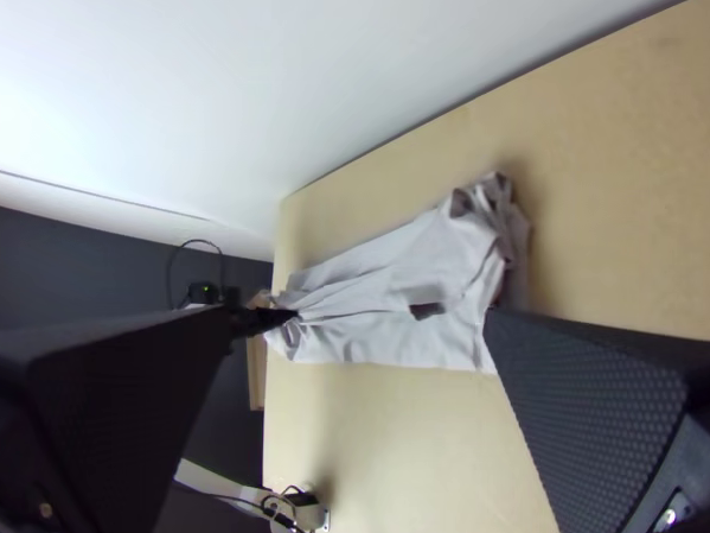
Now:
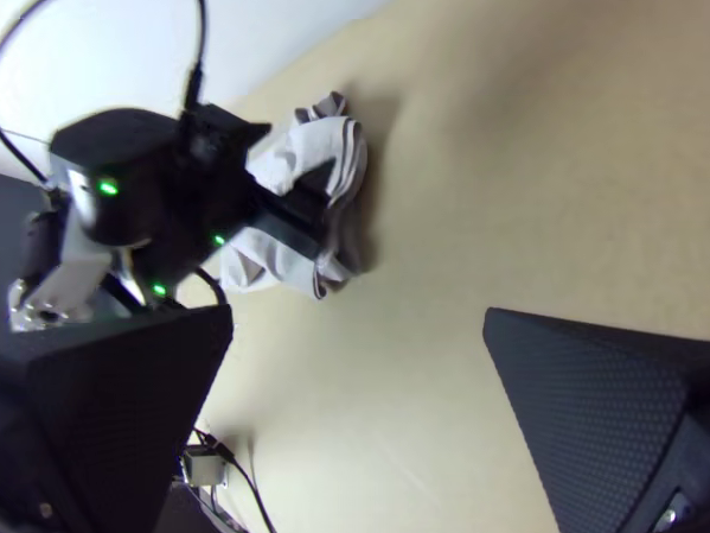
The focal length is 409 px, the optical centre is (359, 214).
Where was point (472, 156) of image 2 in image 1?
[572, 276]
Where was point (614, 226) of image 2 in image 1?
hidden
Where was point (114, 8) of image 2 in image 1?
[196, 99]
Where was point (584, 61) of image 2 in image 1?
[672, 197]
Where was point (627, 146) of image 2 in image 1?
[701, 282]
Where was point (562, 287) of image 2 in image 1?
hidden
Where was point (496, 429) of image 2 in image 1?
hidden
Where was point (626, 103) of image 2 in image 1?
[704, 243]
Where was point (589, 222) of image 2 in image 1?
hidden
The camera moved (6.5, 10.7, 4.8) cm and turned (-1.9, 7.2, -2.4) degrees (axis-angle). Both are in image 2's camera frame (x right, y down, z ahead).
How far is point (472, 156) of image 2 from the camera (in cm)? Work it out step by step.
Match in image 1: (572, 276)
Lens distortion: too large to triangulate
Estimated depth ≈ 33.8 cm
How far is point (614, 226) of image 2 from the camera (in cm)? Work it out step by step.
Match in image 1: hidden, so can't triangulate
Estimated depth ≈ 23.6 cm
